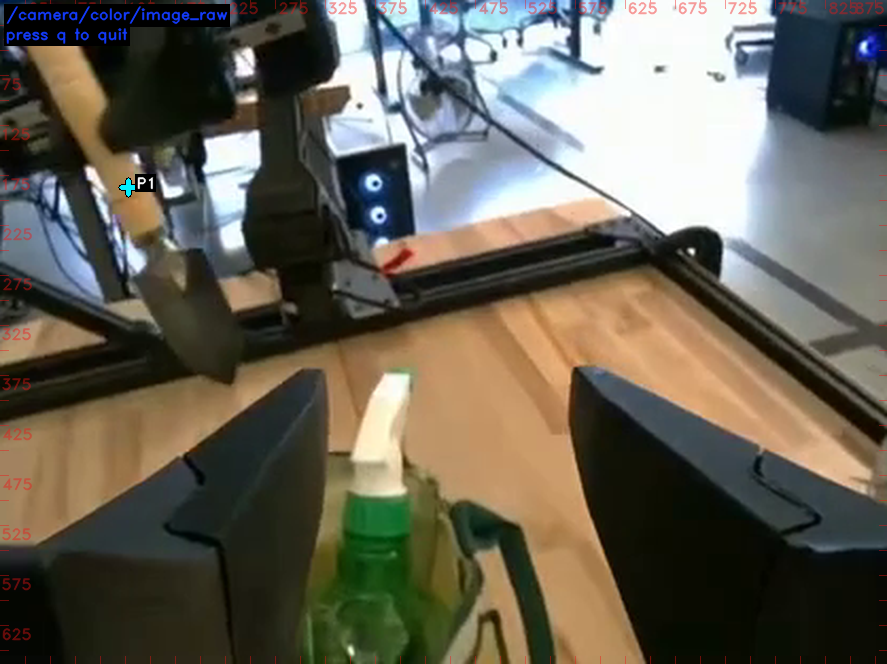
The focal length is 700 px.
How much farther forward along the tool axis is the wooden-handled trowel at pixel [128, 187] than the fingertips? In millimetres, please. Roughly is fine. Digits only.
178
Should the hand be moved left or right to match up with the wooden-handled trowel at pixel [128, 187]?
left
